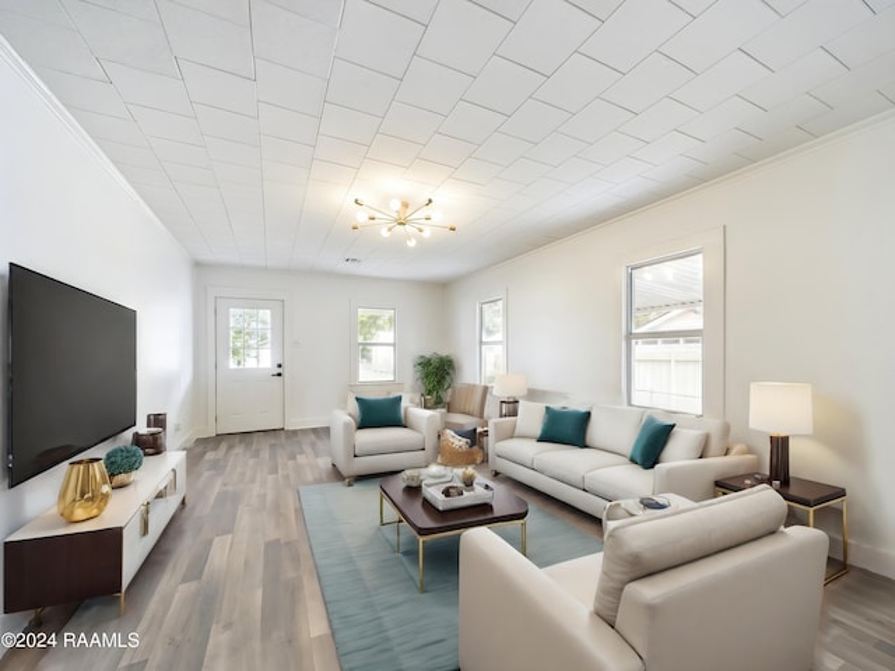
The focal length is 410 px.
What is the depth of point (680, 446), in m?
2.910
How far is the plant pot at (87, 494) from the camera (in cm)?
193.5
